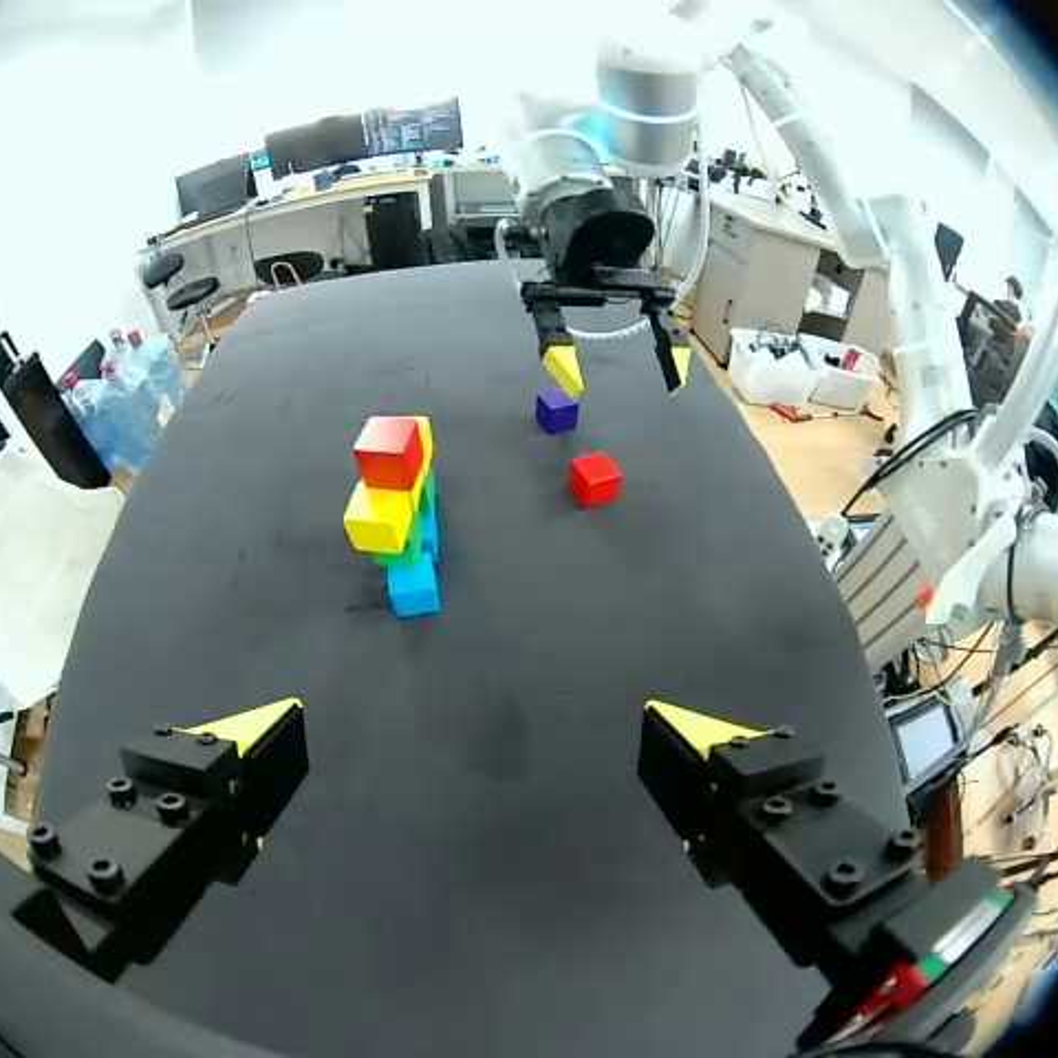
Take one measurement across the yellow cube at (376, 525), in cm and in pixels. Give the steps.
Physical size ≈ 3.6 cm
Opposite edges: (371, 551), (384, 490)
Apparent size = sqrt((384 - 371)^2 + (551 - 490)^2) = 62 px
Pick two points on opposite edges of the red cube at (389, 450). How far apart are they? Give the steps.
Physical size ≈ 4.1 cm
Opposite edges: (389, 417), (389, 488)
Apparent size = 488 - 417 = 71 px
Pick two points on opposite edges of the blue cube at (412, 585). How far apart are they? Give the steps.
Physical size ≈ 3.6 cm
Opposite edges: (409, 562), (417, 615)
Apparent size = sqrt((417 - 409)^2 + (615 - 562)^2) = 54 px
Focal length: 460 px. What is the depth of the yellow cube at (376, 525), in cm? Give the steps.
Depth = focal length * physical size / apparent size = 460 * 3.6 / 62 = 26.7 cm
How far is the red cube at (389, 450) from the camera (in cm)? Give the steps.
Depth = focal length * physical size / apparent size = 460 * 4.1 / 71 = 26.6 cm
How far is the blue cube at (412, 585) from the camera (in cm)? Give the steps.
Depth = focal length * physical size / apparent size = 460 * 3.6 / 54 = 30.7 cm
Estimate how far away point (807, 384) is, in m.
1.567
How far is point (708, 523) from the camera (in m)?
0.350
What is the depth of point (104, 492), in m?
0.862
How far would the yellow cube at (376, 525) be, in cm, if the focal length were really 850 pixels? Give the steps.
Depth = focal length * physical size / apparent size = 850 * 3.6 / 62 = 49.4 cm
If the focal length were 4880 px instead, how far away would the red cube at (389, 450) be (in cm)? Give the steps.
Depth = focal length * physical size / apparent size = 4880 * 4.1 / 71 = 281.8 cm
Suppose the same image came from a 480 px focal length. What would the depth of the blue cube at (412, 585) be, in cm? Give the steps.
Depth = focal length * physical size / apparent size = 480 * 3.6 / 54 = 32.0 cm
